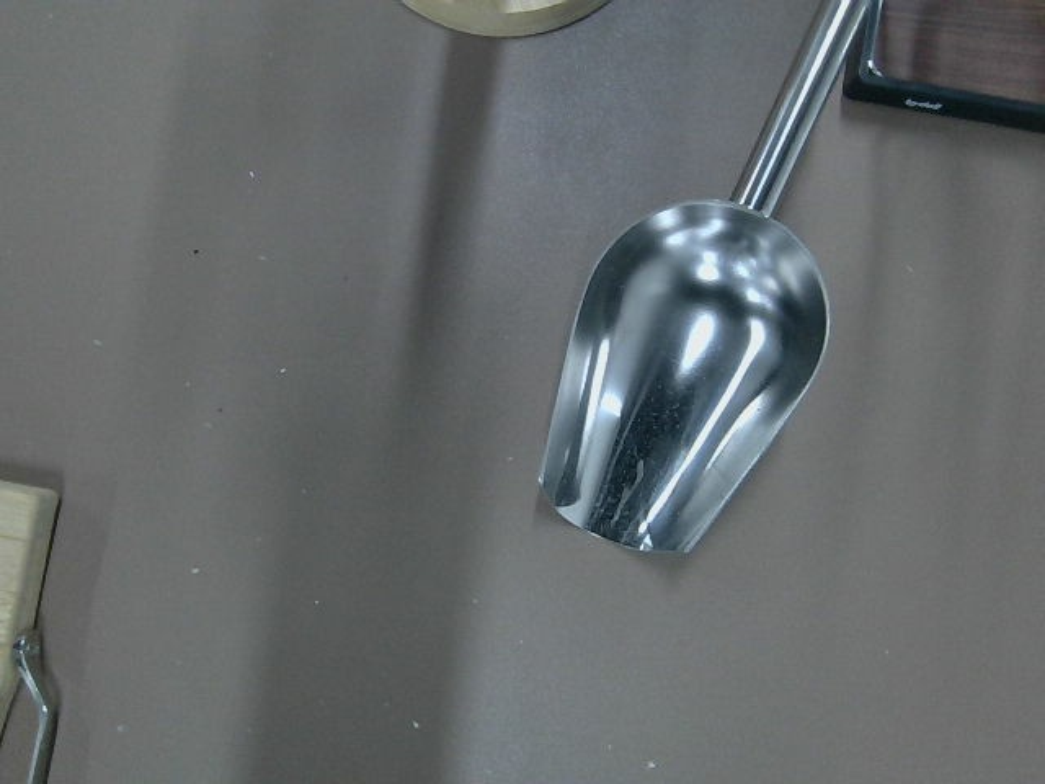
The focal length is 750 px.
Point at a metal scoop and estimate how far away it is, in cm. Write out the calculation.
Location: (698, 342)
Endpoints: (628, 229), (827, 303)
Apparent size = √((827 − 628)² + (303 − 229)²) = 212 px
Real size ≈ 8.4 cm
Depth = focal length × real size / apparent size = 750 × 8.4 / 212 = 29.7 cm
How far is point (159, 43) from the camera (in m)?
0.353
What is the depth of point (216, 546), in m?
0.337
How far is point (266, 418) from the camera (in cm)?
34.1
